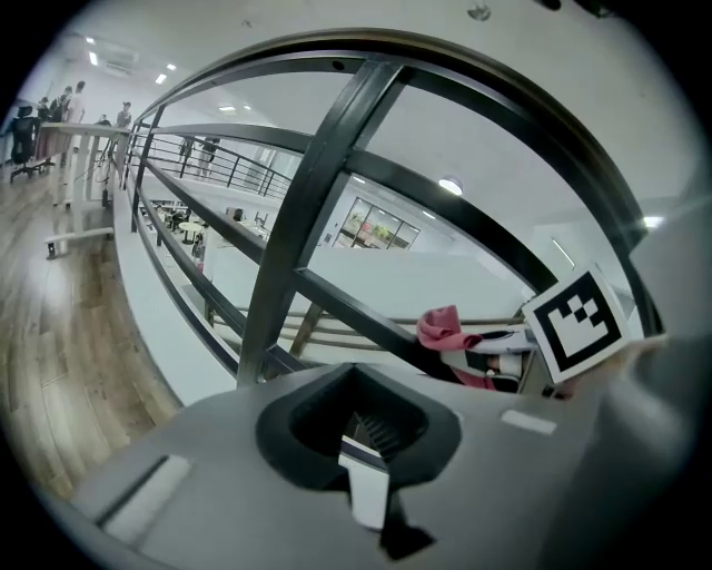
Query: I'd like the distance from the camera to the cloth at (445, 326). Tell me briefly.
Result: Roughly 19 cm.
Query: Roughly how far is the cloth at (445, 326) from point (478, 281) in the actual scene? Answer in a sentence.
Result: They're about 155 cm apart.
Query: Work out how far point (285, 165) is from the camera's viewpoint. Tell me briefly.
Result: Maybe 436 cm.
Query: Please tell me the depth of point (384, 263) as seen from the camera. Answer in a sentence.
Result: The camera is 155 cm from point (384, 263).
